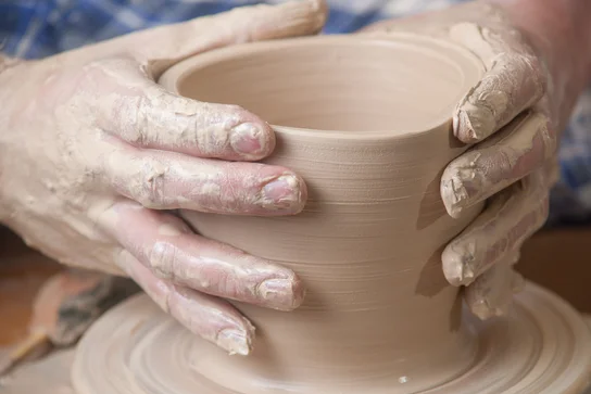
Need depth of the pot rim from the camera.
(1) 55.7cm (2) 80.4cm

1

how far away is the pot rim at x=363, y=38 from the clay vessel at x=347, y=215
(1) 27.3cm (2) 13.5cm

2

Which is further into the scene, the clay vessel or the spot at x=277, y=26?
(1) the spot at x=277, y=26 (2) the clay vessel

1

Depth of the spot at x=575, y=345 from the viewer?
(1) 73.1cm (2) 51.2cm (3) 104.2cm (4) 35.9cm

2

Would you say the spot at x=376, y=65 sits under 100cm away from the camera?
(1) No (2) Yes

2

